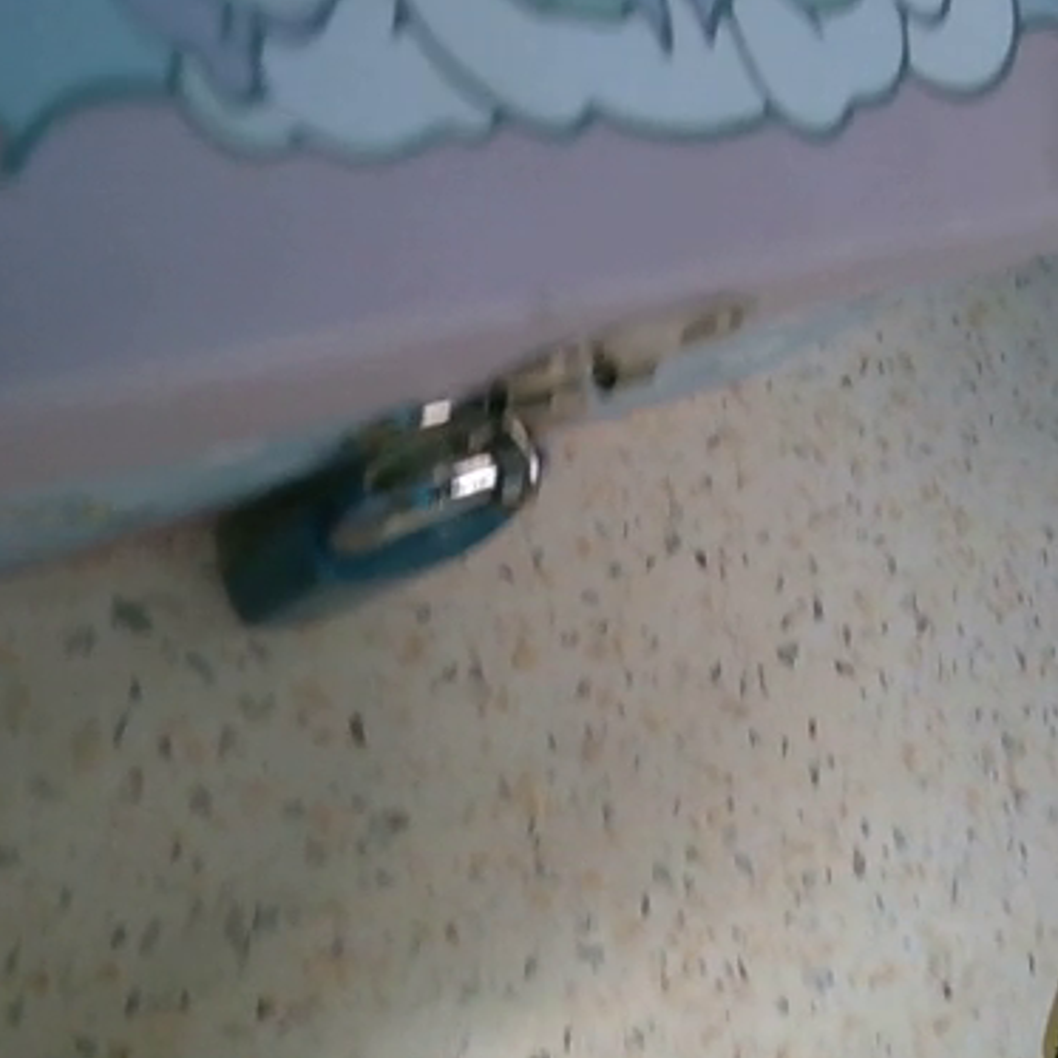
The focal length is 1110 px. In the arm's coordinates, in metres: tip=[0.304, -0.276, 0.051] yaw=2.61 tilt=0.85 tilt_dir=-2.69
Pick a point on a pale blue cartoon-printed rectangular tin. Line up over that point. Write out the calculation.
Pale blue cartoon-printed rectangular tin: at (15, 239)
Where the gripper would land: (326, 957)
Error right in the image ≈ -0.048 m
Error up in the image ≈ 0.039 m
Image right, in the arm's axes = (cos(yaw), sin(yaw)) = (cos(2.61), sin(2.61)) = (-0.862, 0.507)
Image up, in the arm's axes = (-sin(yaw), cos(yaw)) = (-0.507, -0.862)
Move = error right × image right + error up × image up = -0.048 × (-0.862, 0.507) + 0.039 × (-0.507, -0.862) = (0.022, -0.058) m
Target = tip + move = (0.304, -0.276) + (0.022, -0.058) = (0.326, -0.334) m
Distance to move = √(0.022² + (-0.058)²) = 0.062 m
Lined up before the move (within 0.02 m)? 0.062 ≥ 0.02, so no
